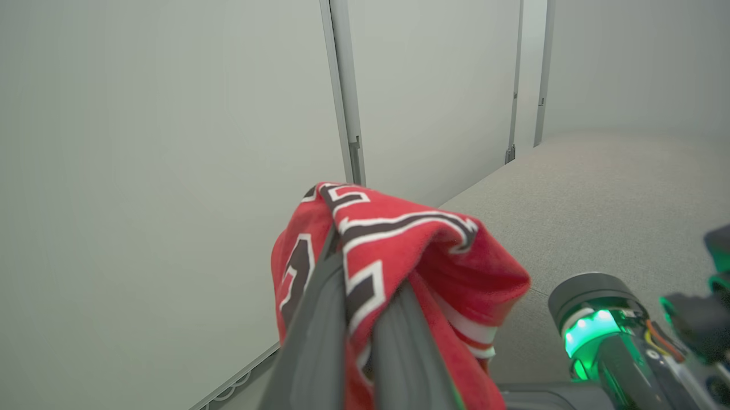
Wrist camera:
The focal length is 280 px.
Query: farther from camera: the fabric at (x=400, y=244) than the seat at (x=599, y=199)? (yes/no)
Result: No.
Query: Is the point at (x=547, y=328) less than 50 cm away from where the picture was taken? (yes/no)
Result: Yes.
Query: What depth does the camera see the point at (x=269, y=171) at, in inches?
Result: Approx. 22.7 in.
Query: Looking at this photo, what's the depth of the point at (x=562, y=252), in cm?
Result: Approx. 42.1 cm.
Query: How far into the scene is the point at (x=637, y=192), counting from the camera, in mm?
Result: Approx. 527 mm.
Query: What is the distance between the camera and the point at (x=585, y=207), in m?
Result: Approx. 0.511 m.
